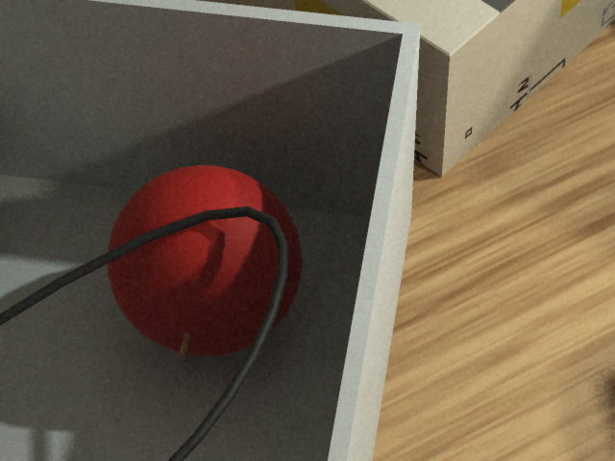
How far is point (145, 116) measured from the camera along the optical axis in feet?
2.600

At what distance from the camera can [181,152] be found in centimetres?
80.8

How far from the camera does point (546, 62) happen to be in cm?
85.8

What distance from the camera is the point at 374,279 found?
2.162ft

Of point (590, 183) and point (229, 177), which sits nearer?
point (229, 177)

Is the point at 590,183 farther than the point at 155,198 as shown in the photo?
Yes

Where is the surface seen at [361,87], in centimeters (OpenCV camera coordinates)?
(2.1, -5.6, 75.7)

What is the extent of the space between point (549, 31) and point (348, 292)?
0.150 meters

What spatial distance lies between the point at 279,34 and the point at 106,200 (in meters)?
0.135

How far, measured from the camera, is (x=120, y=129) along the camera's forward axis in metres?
0.802

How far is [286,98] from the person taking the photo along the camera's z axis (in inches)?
30.28

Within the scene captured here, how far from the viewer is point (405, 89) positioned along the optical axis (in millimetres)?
711

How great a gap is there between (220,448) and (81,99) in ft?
0.512

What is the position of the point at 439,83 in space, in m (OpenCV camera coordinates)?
(0.055, -0.061, 0.794)

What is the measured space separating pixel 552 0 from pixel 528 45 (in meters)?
0.022

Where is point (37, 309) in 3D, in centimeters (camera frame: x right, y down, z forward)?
(-11.2, 3.3, 79.6)

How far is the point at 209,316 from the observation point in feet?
2.401

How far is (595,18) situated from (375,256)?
25.8 cm

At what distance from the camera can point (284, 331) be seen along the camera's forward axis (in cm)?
78.8

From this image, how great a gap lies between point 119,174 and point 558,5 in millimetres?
205

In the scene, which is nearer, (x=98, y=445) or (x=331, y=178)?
(x=98, y=445)
